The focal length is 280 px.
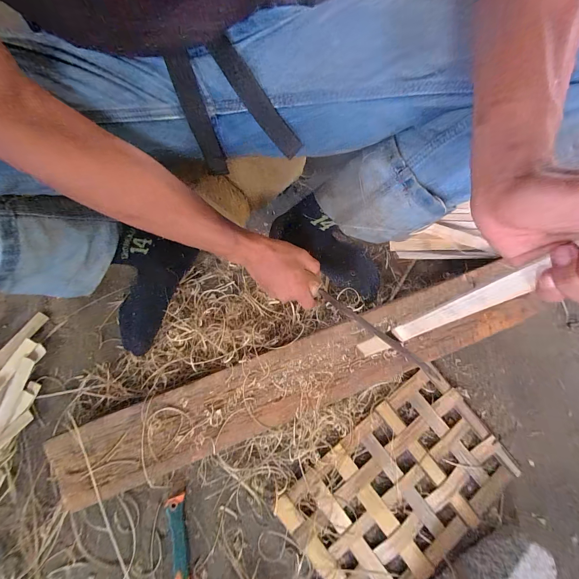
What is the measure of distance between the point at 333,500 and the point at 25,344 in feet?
1.893

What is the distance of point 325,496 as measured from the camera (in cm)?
43.9

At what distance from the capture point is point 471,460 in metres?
0.463

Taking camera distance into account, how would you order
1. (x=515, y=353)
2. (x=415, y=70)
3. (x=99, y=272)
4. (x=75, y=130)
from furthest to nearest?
(x=515, y=353)
(x=99, y=272)
(x=415, y=70)
(x=75, y=130)

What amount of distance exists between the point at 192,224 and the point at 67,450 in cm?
39.2

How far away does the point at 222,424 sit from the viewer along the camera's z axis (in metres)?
0.429

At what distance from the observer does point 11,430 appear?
1.500 feet

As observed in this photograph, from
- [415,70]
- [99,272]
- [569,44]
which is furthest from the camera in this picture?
[99,272]

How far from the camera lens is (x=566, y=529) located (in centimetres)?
44.6

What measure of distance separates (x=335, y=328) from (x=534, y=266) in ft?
0.929

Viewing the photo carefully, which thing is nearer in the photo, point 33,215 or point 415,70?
point 415,70

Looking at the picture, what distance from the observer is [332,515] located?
0.436m

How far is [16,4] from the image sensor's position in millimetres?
200

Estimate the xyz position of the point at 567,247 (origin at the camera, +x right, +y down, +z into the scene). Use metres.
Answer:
(0.192, -0.029, 0.193)

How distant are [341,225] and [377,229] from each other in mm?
53

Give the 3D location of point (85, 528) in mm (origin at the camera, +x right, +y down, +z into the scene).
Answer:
(-313, 367, 430)

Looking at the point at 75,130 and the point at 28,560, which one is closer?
the point at 75,130

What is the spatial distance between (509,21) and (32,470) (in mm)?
798

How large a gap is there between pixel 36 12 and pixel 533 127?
0.371 meters

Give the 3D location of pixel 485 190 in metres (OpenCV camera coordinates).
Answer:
(0.149, -0.075, 0.213)

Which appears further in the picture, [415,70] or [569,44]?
[415,70]

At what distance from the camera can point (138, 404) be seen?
42.4 centimetres

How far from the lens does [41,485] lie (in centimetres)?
44.5
